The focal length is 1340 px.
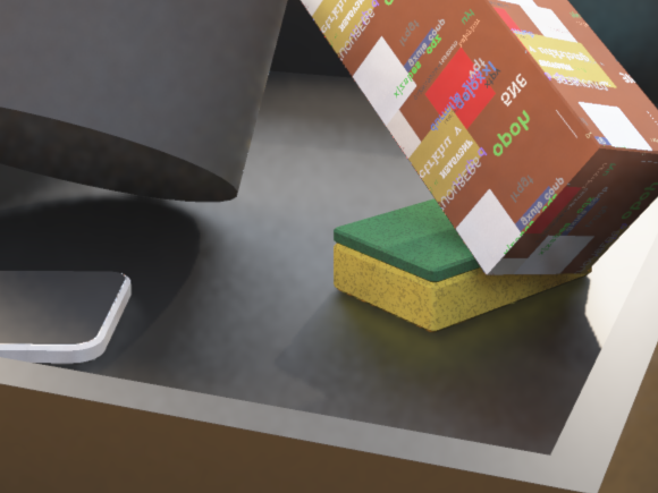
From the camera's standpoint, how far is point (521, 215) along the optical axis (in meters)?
0.494

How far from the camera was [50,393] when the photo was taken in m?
0.311

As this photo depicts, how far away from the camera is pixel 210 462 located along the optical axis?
301 mm

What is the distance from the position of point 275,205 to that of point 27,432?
0.345 meters

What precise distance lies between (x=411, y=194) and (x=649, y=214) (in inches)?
4.58

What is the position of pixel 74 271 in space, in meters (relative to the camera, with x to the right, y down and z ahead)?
(-0.105, 0.010, 0.554)

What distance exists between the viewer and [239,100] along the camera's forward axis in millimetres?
567

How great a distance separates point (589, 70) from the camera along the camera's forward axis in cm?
51.4

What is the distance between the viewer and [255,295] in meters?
0.549

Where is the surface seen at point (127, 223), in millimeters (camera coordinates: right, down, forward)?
(-95, -11, 632)

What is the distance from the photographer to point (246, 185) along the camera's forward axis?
685mm

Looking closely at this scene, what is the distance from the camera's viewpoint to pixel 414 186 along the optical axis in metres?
0.680

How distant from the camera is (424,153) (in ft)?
1.738

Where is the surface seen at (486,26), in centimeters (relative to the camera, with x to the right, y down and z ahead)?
(6.0, -8.3, 50.7)

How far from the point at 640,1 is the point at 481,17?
13.17 inches

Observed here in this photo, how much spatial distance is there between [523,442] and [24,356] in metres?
0.184
